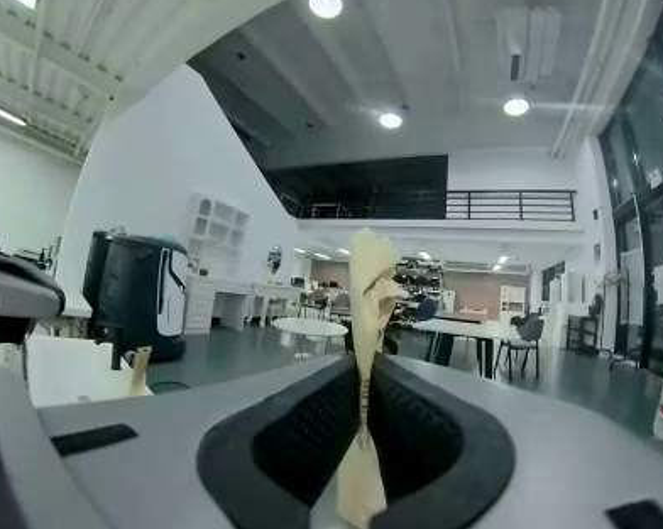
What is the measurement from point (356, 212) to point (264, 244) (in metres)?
3.865

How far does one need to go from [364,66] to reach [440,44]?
197.1 cm

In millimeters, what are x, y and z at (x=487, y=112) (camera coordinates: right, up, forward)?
(4189, 4081, 5335)

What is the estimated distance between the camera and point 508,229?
5085 millimetres

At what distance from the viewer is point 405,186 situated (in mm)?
8059

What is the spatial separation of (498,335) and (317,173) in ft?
27.504

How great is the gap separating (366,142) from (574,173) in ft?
19.543

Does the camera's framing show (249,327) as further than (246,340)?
Yes

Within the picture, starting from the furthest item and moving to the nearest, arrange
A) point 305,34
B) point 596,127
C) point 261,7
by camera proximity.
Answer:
point 305,34, point 596,127, point 261,7

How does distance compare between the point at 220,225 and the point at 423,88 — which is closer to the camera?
the point at 220,225

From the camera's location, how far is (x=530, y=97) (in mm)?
3943

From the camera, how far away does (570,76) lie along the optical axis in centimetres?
291.5

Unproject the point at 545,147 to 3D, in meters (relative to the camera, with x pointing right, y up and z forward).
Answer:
(5.536, 2.931, 4.797)

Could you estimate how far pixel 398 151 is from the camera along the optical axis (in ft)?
22.313

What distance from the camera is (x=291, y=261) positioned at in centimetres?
592.6

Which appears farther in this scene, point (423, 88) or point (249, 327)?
point (423, 88)

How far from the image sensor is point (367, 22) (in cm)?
388.5

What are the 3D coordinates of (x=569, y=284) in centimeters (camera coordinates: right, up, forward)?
(529.4, -63.9, 434.4)

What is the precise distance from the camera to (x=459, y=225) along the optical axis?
5663mm

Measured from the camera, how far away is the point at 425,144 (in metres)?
6.400

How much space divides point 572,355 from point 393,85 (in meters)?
7.495

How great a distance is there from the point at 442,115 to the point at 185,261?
7243 mm

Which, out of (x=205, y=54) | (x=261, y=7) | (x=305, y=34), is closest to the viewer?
(x=261, y=7)
